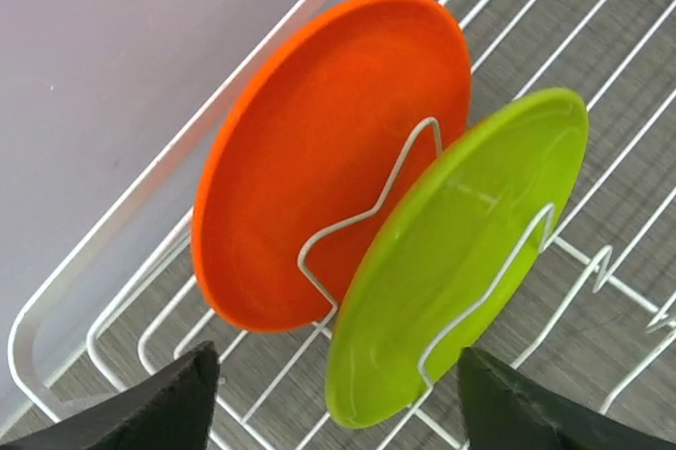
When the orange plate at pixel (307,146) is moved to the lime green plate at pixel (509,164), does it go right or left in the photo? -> right
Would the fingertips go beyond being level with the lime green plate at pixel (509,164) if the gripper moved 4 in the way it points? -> yes
